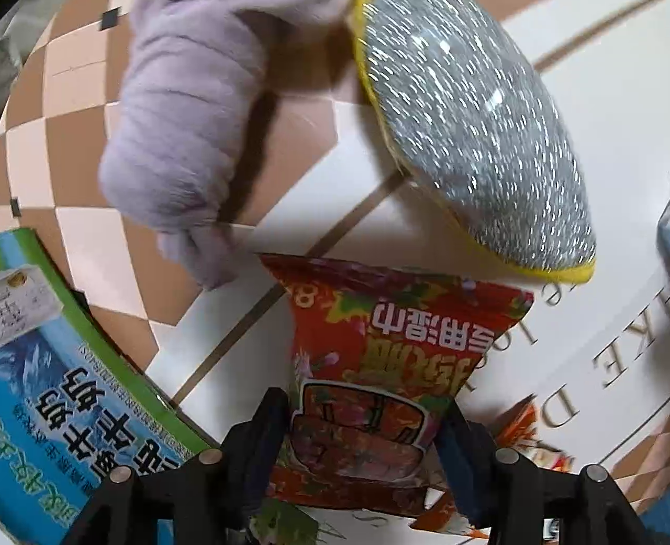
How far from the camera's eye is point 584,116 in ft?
0.268

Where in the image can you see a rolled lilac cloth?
(186,94)

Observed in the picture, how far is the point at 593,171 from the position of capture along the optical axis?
87mm

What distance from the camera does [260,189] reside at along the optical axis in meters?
0.105

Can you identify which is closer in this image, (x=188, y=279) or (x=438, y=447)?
(x=438, y=447)

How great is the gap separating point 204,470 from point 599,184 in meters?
0.161

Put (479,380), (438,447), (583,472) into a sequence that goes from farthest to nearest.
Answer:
(479,380) > (438,447) > (583,472)

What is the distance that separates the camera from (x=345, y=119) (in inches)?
3.74

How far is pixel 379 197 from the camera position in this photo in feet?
0.333

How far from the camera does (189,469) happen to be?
64 millimetres

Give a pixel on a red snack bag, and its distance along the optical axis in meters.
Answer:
[384,362], 0.085 meters

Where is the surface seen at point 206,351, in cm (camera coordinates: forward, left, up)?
(12.6, 5.6, -3.3)

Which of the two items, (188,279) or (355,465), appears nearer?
(355,465)

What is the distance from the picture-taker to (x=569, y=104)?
0.082m

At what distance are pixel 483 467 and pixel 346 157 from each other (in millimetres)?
101

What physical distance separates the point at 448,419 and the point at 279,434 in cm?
5.4

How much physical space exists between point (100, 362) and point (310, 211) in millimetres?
136

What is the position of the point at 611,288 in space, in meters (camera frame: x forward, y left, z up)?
(0.097, -0.116, -0.003)

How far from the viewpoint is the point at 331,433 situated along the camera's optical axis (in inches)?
3.63
